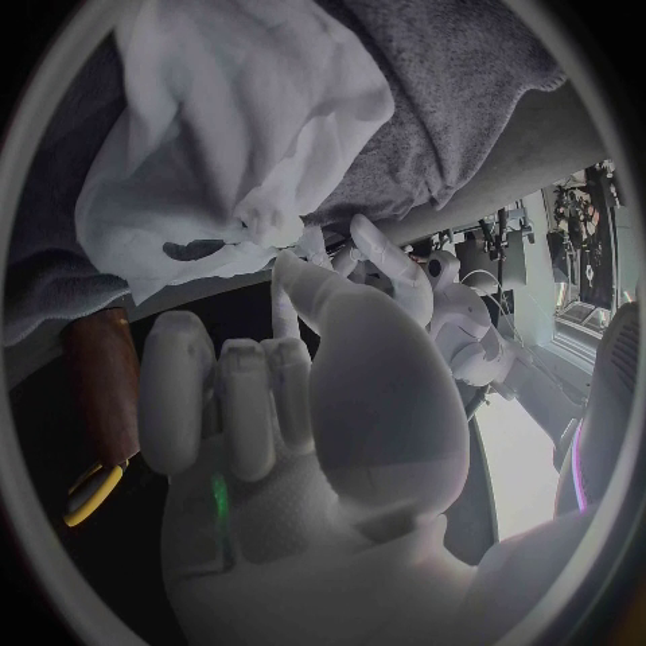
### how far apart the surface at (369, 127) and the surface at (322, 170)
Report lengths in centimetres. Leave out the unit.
3

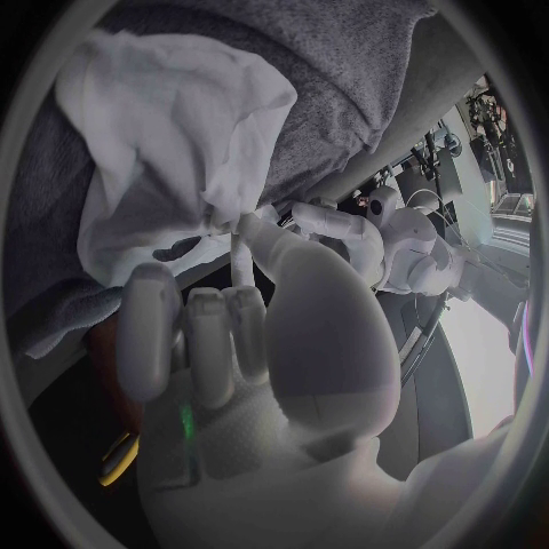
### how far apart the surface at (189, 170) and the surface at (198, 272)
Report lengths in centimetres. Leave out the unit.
29

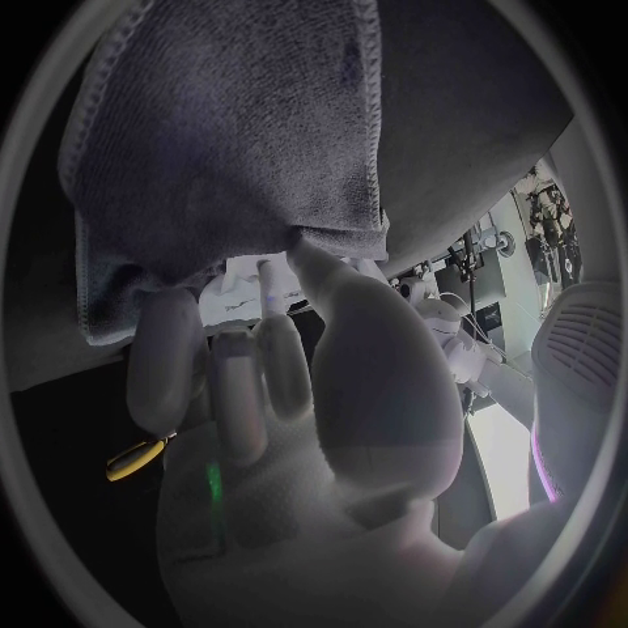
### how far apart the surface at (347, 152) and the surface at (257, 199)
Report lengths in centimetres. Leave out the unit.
4

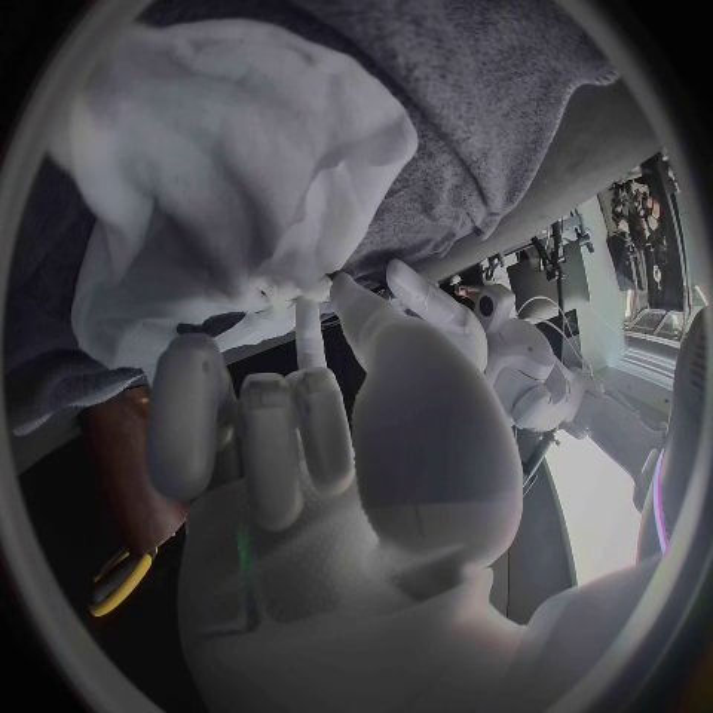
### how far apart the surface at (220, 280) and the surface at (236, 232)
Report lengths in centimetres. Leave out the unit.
3

